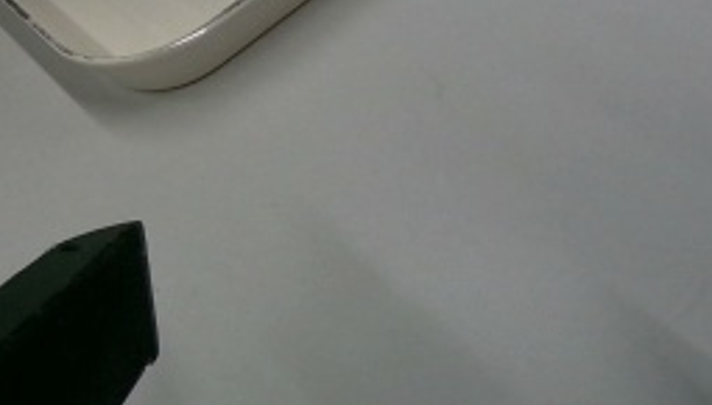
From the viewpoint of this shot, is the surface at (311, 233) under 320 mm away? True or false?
true
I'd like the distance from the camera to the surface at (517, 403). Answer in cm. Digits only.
11.0
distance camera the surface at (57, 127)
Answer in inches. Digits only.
6.8
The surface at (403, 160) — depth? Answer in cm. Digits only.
14.5
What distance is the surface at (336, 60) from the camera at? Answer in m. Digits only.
0.168
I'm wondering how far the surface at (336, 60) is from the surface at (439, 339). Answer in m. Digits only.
0.085
